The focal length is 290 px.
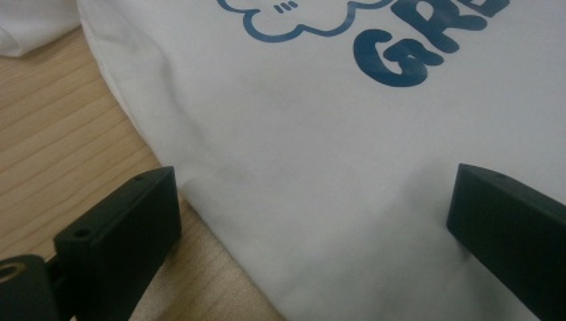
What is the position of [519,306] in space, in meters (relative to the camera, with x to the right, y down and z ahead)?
(0.065, 0.040, 0.079)

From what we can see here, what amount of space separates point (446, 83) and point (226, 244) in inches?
4.46

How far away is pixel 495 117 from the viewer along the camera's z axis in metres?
0.118

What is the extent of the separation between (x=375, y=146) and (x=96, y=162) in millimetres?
107

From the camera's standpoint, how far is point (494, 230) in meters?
0.073

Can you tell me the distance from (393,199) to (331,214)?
0.023 meters

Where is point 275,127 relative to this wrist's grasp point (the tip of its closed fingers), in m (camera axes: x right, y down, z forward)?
(-0.013, -0.021, 0.002)

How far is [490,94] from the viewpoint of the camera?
0.124 meters

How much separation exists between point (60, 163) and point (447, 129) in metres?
0.151

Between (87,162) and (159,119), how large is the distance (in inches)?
1.21

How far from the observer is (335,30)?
14.1 centimetres

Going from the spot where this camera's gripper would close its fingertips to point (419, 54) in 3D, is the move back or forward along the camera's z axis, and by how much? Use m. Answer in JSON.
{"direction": "forward", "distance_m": 0.021}

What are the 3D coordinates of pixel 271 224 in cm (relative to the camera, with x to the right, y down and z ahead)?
(-0.4, 2.2, 9.9)

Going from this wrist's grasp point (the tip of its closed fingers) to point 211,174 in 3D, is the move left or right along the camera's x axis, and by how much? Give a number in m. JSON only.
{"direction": "left", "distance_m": 0.036}

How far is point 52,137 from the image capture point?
11.4 cm

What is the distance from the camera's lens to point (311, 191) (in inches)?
4.09

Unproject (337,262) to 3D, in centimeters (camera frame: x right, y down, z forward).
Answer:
(1.7, 3.3, 9.3)

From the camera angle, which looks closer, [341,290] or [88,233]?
[88,233]

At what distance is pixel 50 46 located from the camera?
5.36 inches

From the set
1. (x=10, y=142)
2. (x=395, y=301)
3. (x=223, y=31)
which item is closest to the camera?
(x=395, y=301)

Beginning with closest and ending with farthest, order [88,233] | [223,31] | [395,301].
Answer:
[88,233], [395,301], [223,31]

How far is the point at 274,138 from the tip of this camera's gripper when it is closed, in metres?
0.021

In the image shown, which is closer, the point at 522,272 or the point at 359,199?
the point at 522,272

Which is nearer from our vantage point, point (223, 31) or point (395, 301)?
point (395, 301)

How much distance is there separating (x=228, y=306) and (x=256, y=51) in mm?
106

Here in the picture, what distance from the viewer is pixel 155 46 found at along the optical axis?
136 millimetres

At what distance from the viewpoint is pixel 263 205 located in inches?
4.00
